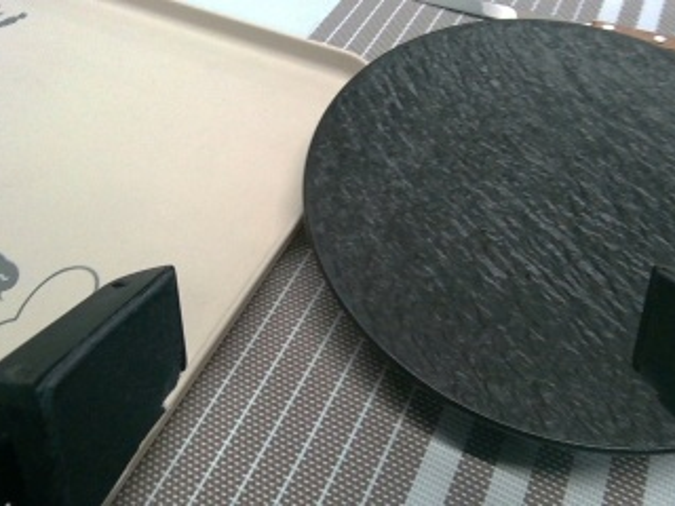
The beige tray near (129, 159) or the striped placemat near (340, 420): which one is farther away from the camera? beige tray
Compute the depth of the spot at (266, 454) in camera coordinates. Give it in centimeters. 16.0
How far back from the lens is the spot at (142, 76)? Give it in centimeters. 26.6
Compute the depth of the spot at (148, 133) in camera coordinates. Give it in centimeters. 24.2
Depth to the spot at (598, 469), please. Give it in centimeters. 14.9
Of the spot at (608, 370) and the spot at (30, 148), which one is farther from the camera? spot at (30, 148)
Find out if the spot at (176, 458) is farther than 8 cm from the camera Yep
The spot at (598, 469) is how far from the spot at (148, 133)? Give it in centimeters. 24.7
